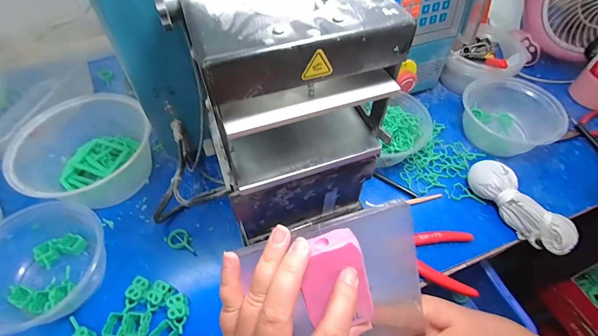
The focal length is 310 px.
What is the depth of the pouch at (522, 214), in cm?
38.9
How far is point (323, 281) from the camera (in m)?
0.206
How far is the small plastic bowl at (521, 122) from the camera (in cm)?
46.5
